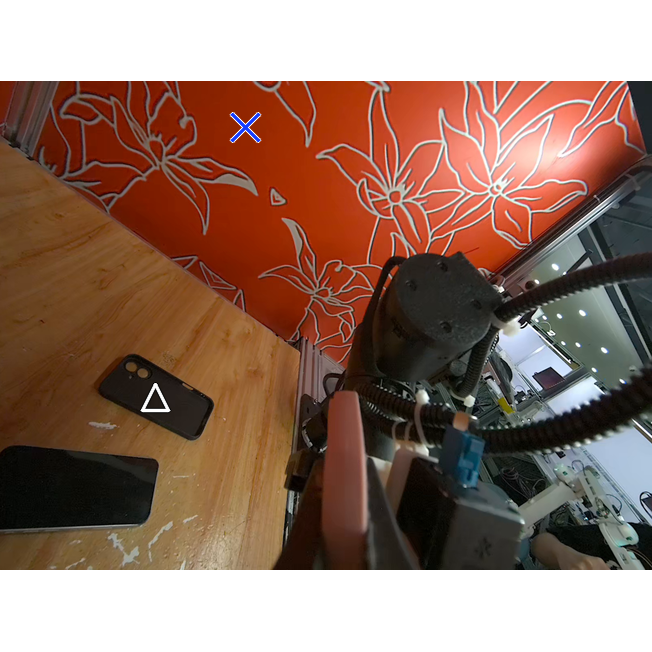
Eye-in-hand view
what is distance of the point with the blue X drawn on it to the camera The camera is 57.7 cm from the point with the blue X drawn on it.
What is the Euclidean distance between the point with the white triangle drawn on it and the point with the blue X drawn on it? They're about 52.4 cm apart.
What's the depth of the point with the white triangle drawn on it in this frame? Estimated at 43.0 cm.
